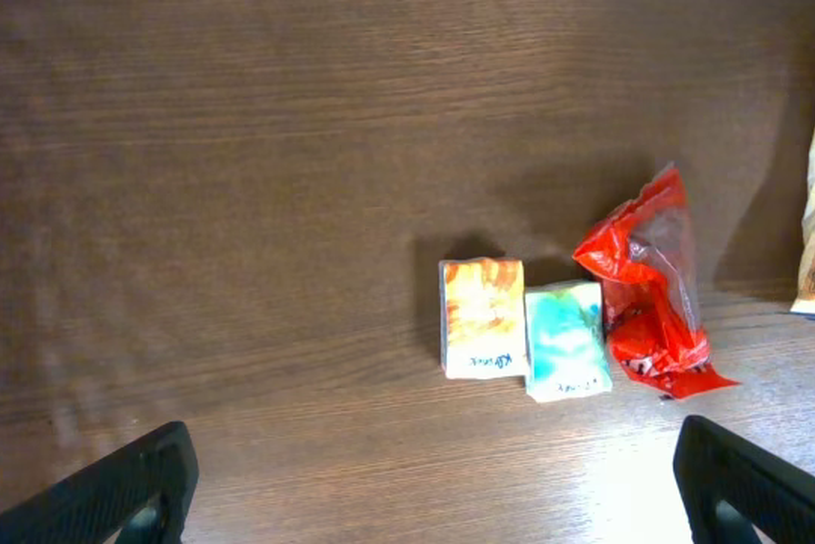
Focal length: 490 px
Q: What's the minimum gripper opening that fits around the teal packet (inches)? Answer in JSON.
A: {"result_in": 1.9}
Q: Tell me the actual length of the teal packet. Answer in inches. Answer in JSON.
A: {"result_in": 2.9}
